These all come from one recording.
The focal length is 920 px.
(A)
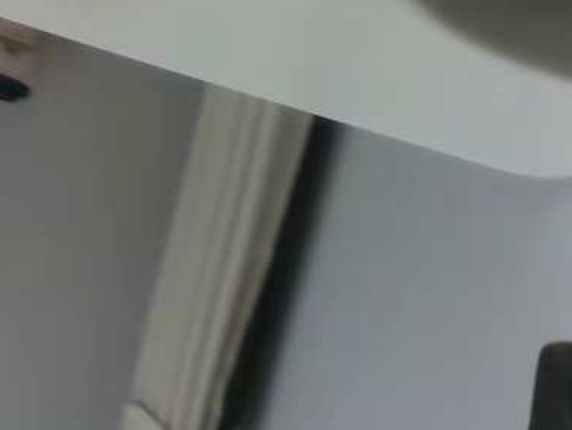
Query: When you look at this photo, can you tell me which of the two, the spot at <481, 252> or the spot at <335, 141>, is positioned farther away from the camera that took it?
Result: The spot at <335, 141>.
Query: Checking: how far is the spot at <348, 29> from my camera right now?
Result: ~16.1 inches.
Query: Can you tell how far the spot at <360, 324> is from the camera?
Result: ~35.1 inches.
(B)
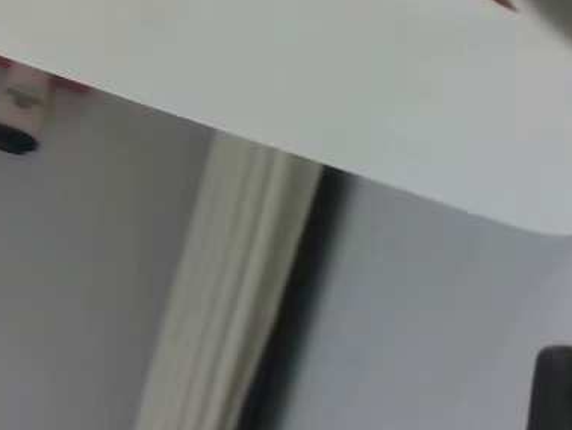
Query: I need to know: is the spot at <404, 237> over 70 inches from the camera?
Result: No.
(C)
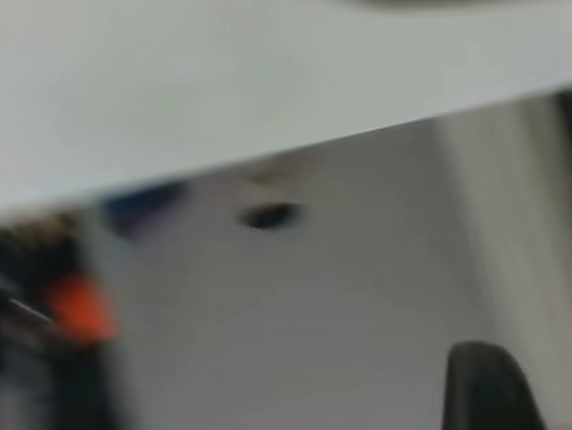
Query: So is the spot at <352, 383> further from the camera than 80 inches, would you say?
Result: No.
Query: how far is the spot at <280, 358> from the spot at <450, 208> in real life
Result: ~13.1 inches.
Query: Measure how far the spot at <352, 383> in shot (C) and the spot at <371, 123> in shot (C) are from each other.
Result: ~34.0 inches.
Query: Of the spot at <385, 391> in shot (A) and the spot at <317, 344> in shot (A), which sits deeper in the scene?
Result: The spot at <317, 344> in shot (A).
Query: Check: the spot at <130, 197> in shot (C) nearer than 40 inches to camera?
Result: No.
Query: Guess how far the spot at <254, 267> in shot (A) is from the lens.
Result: ~42.6 inches.
